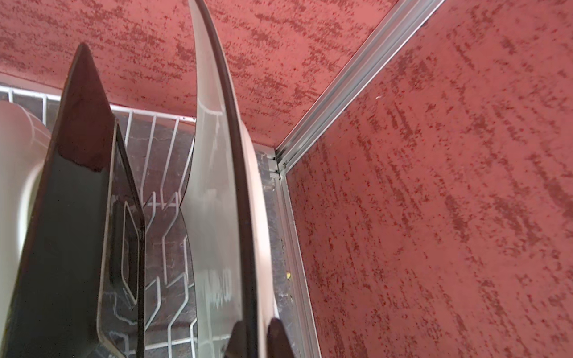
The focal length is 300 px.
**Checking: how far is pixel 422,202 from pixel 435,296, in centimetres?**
9.7 centimetres.

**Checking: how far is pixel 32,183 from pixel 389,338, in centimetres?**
39.2 centimetres.

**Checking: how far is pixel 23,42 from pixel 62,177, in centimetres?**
34.7 centimetres.

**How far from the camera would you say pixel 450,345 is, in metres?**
0.327 metres.

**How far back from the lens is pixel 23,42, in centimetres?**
34.0 centimetres.

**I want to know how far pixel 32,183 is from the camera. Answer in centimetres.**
17.9 centimetres.

